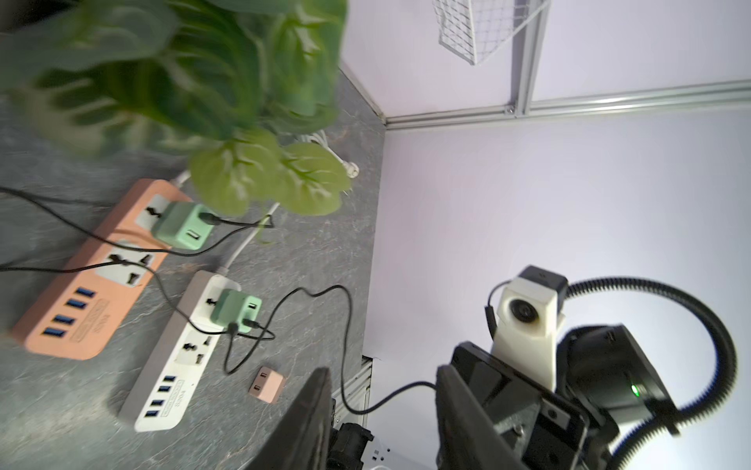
Is the green adapter at (181,229) positioned to the left or right of the gripper in this frame? -> The answer is left.
After going 92 mm forward, am I still short of the green adapter at (181,229)? -> Yes
